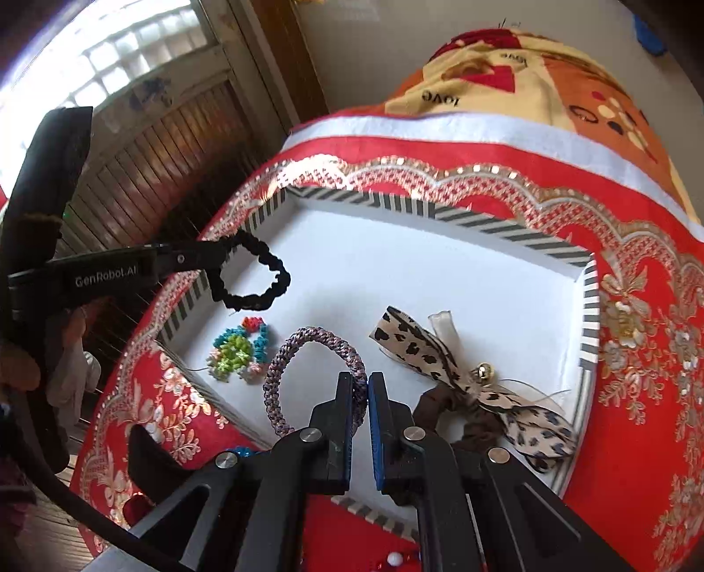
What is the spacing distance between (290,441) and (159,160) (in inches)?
20.34

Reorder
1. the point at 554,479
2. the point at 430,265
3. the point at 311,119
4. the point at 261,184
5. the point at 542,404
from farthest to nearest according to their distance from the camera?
1. the point at 311,119
2. the point at 261,184
3. the point at 430,265
4. the point at 542,404
5. the point at 554,479

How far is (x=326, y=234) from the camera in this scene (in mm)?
273

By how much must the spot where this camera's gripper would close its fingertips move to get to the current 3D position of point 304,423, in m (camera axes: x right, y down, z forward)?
(-0.035, 0.040, 0.045)

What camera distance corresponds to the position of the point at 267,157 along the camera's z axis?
1.804 ft

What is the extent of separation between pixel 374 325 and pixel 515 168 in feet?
0.722

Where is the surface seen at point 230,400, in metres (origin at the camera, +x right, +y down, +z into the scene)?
(-0.101, 0.072, 0.196)

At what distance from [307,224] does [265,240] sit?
0.051 metres

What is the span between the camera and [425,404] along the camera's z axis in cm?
14.8

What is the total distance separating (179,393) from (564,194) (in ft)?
1.409

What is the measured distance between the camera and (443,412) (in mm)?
152

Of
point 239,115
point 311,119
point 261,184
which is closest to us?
point 261,184

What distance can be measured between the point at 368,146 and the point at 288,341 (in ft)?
0.911

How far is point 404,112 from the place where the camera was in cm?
28.5

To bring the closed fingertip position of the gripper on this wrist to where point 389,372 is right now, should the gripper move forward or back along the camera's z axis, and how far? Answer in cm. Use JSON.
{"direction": "forward", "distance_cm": 5.2}

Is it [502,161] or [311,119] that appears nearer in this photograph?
[502,161]

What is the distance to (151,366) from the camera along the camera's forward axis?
0.241 meters

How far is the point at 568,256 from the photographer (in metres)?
0.167

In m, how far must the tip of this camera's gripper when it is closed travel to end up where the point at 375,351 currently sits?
0.065

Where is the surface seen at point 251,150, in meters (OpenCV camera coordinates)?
(-0.233, -0.368, 0.505)

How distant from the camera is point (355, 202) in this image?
25.9 centimetres

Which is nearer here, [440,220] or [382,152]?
[440,220]

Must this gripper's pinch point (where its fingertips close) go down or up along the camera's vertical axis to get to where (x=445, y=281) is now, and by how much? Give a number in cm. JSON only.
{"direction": "up", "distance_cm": 6.1}

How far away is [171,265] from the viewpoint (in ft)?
0.416

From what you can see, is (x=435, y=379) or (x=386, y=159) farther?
(x=386, y=159)

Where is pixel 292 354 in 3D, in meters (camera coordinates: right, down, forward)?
(-0.031, 0.021, 0.131)

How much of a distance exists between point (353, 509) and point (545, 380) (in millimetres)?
146
